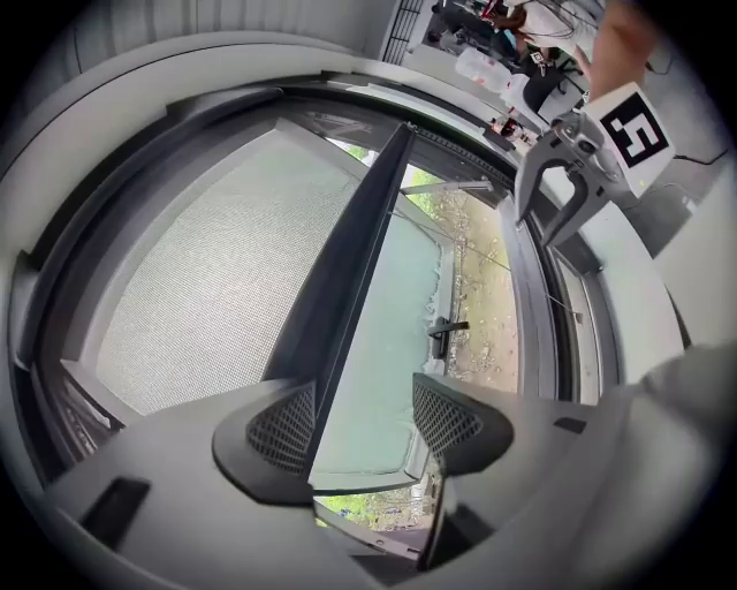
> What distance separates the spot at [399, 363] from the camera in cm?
About 41.5 centimetres
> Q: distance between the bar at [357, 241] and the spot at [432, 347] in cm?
About 42.6 centimetres
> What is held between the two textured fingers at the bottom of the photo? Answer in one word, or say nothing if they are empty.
Nothing
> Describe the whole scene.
A fisheye view from a gripper looks onto a window with a dark frame, with one pane partly open and ground and greenery visible outside. Another gripper with a black-and-white square marker is near the frame at the upper right, with a hand close to it. Behind it, a person in a white top is near some cluttered items.
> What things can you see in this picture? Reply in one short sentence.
I can see a window with a dark frame, gripper fingers with textured pads, a second gripper with a black-and-white square marker, a hand, and a person in the background.
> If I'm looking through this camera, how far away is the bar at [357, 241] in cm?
About 14.6 centimetres
